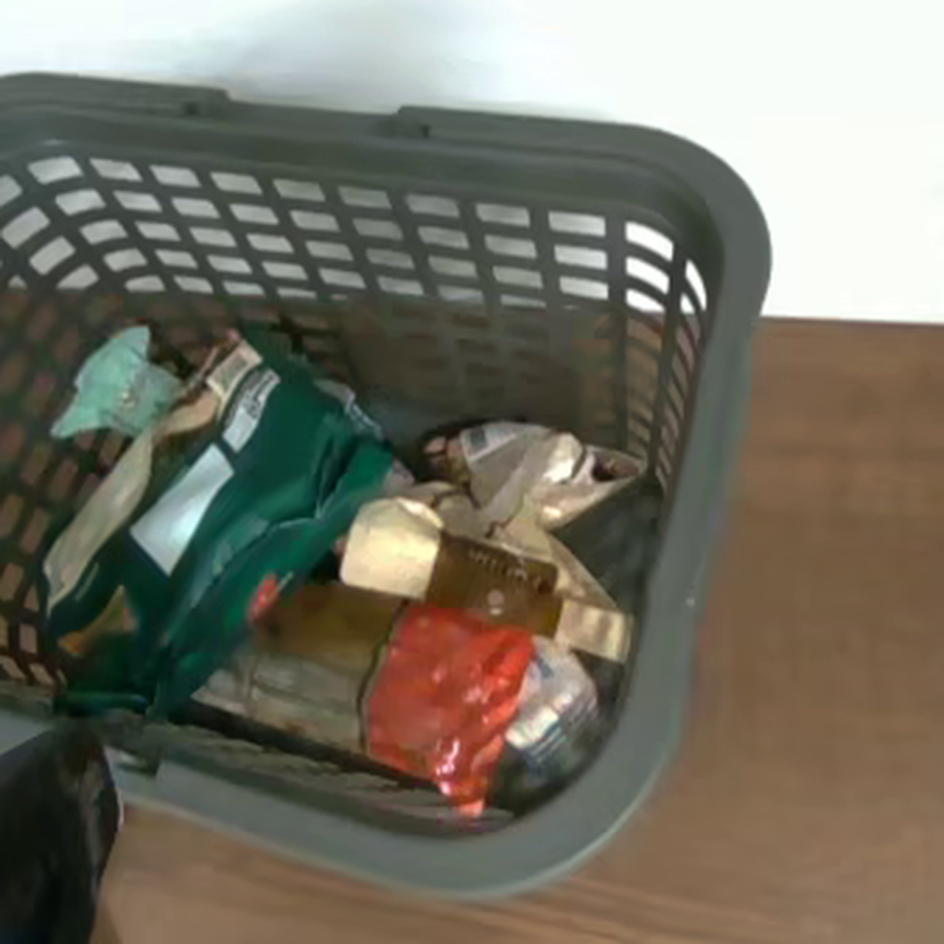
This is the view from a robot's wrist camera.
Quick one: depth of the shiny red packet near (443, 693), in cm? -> 44.9
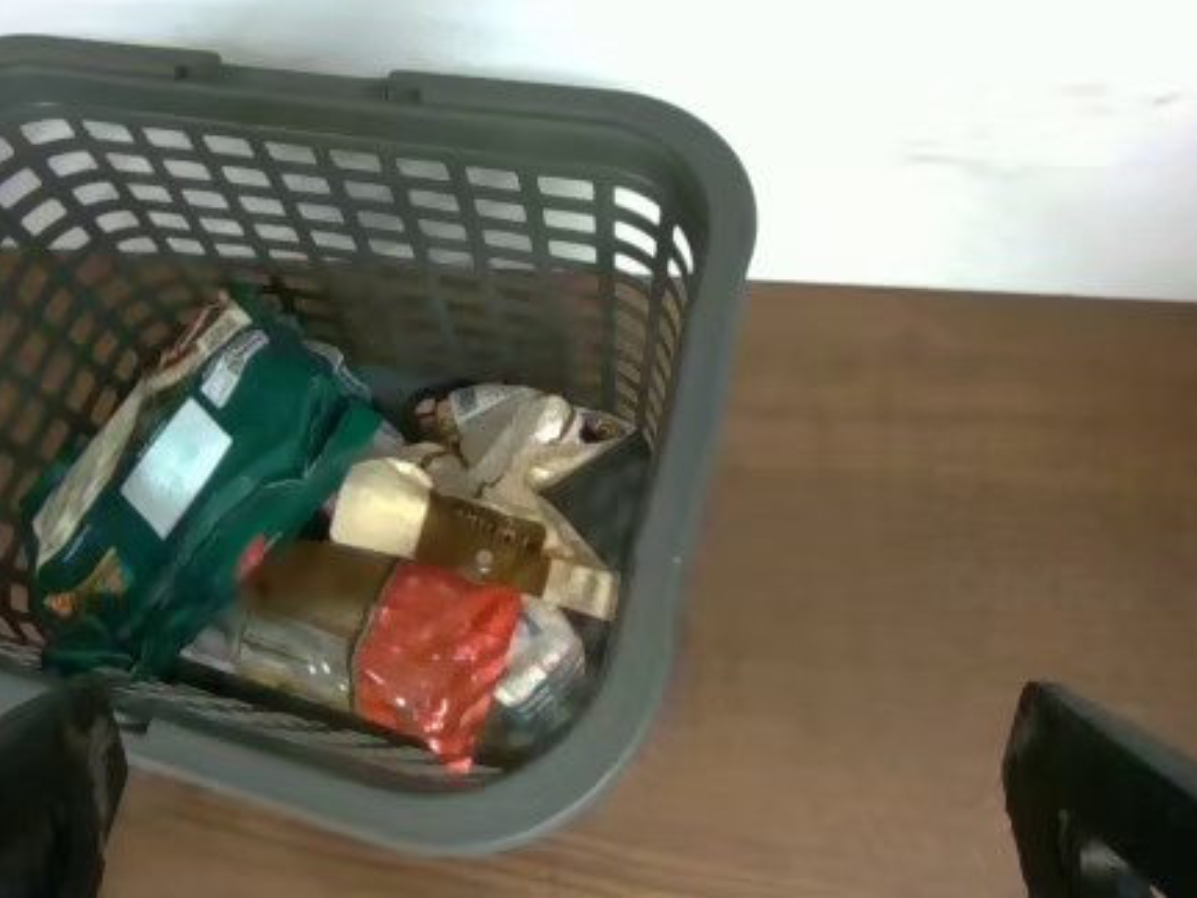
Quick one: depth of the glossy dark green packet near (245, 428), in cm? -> 44.4
